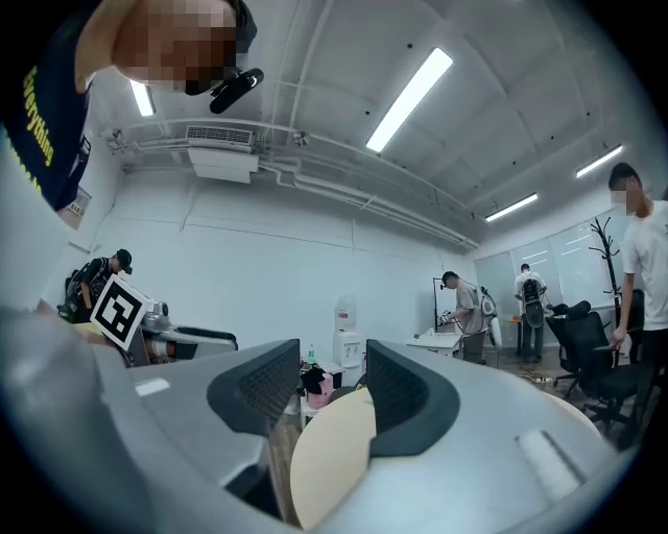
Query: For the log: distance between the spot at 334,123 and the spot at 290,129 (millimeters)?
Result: 900 mm
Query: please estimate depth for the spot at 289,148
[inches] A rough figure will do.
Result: 73 in
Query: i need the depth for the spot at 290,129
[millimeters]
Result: 1365 mm
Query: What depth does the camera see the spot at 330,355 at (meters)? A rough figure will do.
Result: 1.97 m
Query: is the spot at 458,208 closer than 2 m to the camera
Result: no
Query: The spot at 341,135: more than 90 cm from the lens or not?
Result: yes
